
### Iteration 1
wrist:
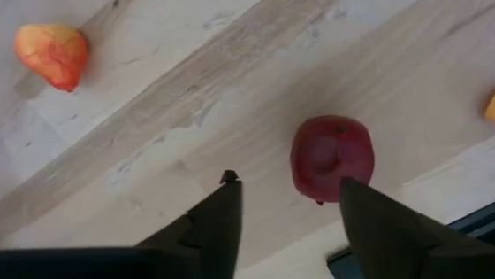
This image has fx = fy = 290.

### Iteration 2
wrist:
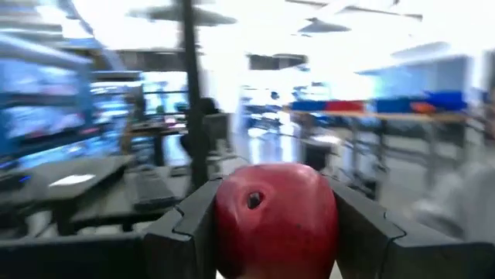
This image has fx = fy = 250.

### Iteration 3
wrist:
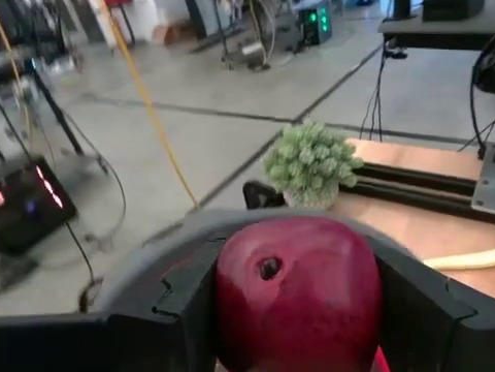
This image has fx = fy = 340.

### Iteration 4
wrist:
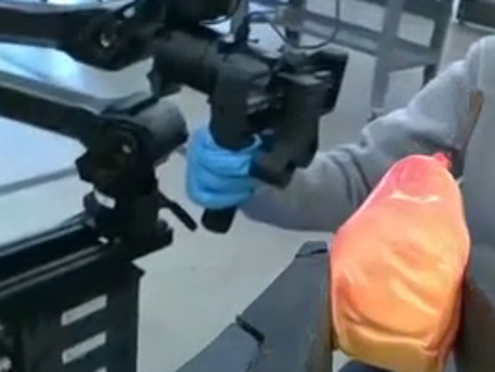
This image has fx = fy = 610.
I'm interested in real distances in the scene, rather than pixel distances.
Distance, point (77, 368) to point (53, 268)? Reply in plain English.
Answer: The straight-line distance between point (77, 368) and point (53, 268) is 10.2 centimeters.
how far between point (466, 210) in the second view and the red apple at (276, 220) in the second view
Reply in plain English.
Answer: The segment joining point (466, 210) in the second view and the red apple at (276, 220) in the second view has a length of 76.3 centimeters.
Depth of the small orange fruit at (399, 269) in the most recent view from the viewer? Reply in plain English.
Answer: In camera coordinates, the small orange fruit at (399, 269) in the most recent view has a depth of 8.5 centimeters.
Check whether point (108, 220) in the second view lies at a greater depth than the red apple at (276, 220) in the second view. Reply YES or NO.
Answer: YES
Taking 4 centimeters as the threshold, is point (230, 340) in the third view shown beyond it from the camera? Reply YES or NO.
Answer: YES
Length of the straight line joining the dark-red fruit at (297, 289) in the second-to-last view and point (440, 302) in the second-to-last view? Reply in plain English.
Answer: Taking depth into account, the dark-red fruit at (297, 289) in the second-to-last view and point (440, 302) in the second-to-last view are 2.8 centimeters apart.
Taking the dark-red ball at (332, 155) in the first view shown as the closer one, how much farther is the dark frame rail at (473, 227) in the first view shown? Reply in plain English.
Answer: The depth gap between the dark-red ball at (332, 155) in the first view shown and the farther dark frame rail at (473, 227) in the first view shown is 5.2 centimeters.
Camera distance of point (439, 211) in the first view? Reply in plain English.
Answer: The z-distance from the camera to point (439, 211) in the first view is 18.3 centimeters.
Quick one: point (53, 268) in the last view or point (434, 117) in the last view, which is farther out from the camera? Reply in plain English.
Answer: From the camera's viewpoint, the farther of point (434, 117) in the last view and point (53, 268) in the last view is point (434, 117) in the last view.
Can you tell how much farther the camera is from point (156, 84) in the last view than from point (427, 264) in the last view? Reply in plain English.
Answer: Point (156, 84) in the last view is farther from the camera than point (427, 264) in the last view by 43.5 centimeters.
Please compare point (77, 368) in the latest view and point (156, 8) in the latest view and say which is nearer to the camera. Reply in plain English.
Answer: Of point (77, 368) in the latest view and point (156, 8) in the latest view, the camera is closer to point (156, 8) in the latest view.
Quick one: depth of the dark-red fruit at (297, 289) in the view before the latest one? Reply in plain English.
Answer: The scene depth at the dark-red fruit at (297, 289) in the view before the latest one is 7.4 centimeters.
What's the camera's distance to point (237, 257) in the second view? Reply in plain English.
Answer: The z-distance from the camera to point (237, 257) in the second view is 7.5 centimeters.
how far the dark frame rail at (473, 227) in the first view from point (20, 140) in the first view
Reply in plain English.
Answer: A string stretched from the dark frame rail at (473, 227) in the first view to point (20, 140) in the first view would measure 31.1 centimeters.
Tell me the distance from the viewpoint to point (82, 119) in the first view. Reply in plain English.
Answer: The z-distance from the camera to point (82, 119) in the first view is 18.9 centimeters.
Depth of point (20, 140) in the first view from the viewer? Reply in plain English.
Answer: Judging by eye, point (20, 140) in the first view is 20.0 centimeters from the camera.
